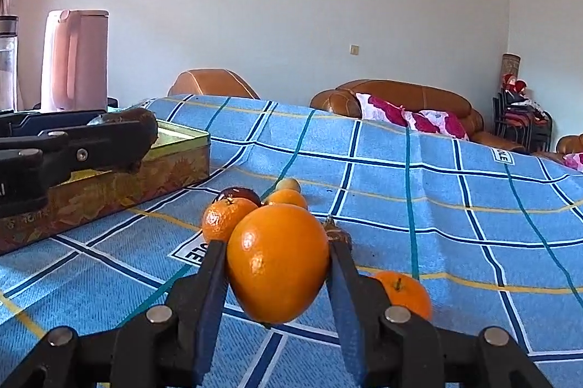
Would the left-right distance between the dark fruit seen at (241, 189) and the pink jug start shrinking if the dark fruit seen at (241, 189) rolled toward the right of the picture? no
Someone says the pink jug is nearer to the camera than the dark fruit seen at (241, 189). Are they right? no
Is the right half of the image free of the pink jug? yes
Suppose a depth sensor's output is colored so far things are bright and near things are dark. Which of the dark fruit seen at (241, 189) or the pink jug shows up darker? the dark fruit
Going by the picture, should the cloth seen at (498, 241) be shifted right or left to make it more off-centre? right
